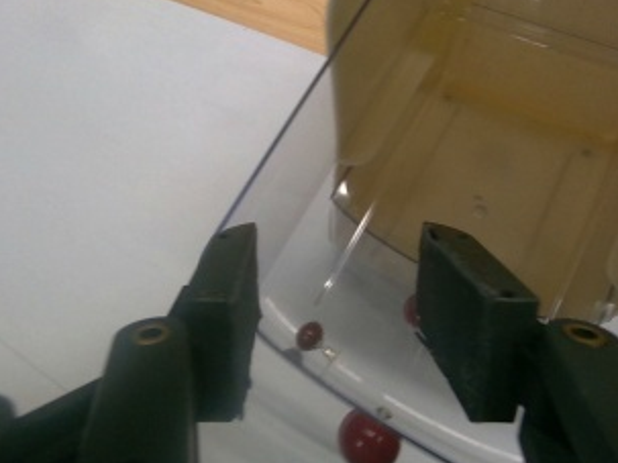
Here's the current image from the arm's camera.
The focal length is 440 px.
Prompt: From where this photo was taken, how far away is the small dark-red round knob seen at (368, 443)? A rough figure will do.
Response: approximately 0.12 m

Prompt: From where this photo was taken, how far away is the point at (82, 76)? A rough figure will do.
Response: approximately 0.36 m

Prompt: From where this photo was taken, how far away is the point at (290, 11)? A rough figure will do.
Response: approximately 0.41 m

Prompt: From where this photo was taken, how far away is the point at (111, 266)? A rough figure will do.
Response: approximately 0.28 m

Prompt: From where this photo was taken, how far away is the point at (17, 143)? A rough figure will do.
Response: approximately 0.33 m

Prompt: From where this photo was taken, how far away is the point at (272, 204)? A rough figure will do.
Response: approximately 0.30 m

